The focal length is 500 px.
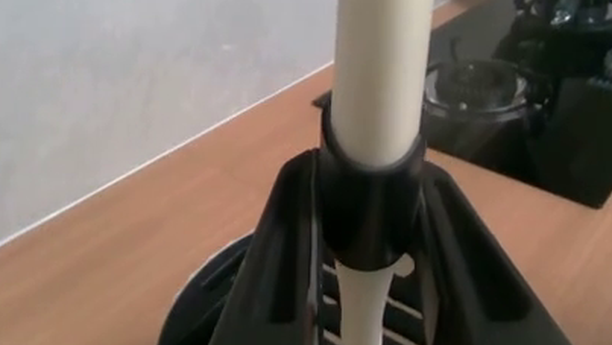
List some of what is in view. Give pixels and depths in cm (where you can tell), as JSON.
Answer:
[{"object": "cream-handled utensil", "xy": [383, 38]}, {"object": "black cooktop", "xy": [589, 91], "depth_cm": 69.5}]

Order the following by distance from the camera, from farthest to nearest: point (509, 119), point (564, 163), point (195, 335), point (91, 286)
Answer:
point (509, 119) > point (564, 163) > point (91, 286) > point (195, 335)

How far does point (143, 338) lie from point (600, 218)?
1.517ft

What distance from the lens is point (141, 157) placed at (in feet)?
2.262

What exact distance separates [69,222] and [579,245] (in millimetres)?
553

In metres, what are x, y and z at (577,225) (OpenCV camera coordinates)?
(0.278, 0.054, 0.493)

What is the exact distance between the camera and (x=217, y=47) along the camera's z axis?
71.8 cm

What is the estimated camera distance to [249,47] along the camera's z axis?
759 mm

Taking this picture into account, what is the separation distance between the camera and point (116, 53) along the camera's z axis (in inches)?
24.30

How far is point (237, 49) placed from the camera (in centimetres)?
74.6

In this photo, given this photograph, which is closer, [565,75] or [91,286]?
[91,286]

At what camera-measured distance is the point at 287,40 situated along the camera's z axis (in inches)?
31.86

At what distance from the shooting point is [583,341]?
38.2 cm

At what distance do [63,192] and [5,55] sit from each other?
0.174 meters

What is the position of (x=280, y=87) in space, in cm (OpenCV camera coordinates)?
(-4.2, -14.0, 83.4)

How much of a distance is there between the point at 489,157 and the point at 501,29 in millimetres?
409

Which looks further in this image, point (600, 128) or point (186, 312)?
point (600, 128)

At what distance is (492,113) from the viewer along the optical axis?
677 millimetres
